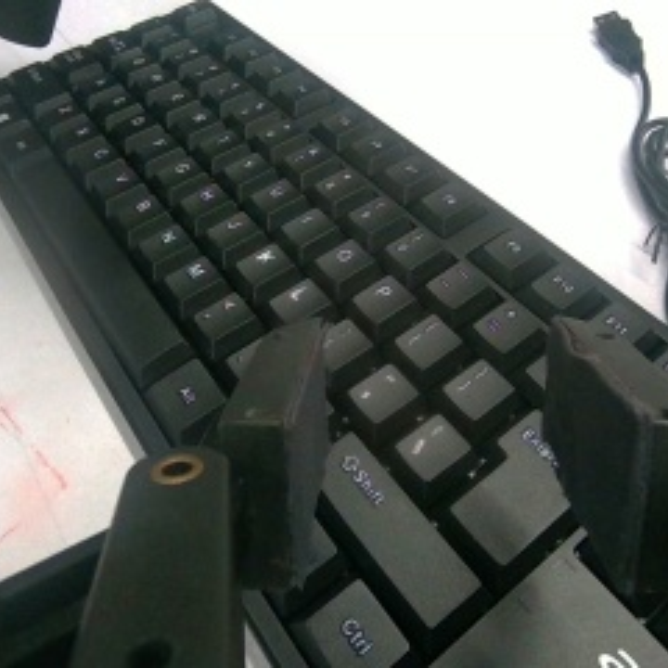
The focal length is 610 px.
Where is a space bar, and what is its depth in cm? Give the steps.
Location: (148, 343)
Edge pixels: (74, 283), (121, 252)
Size in the image = √((121 − 74)² + (283 − 252)²) = 56 px
True size ≈ 1.6 cm
Distance = focal length × true size / size in the image = 610 × 1.6 / 56 = 17.4 cm
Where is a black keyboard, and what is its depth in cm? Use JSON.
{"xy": [229, 210], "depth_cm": 19.7}
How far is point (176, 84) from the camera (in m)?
0.243
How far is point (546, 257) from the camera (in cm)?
17.7
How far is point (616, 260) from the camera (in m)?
0.206
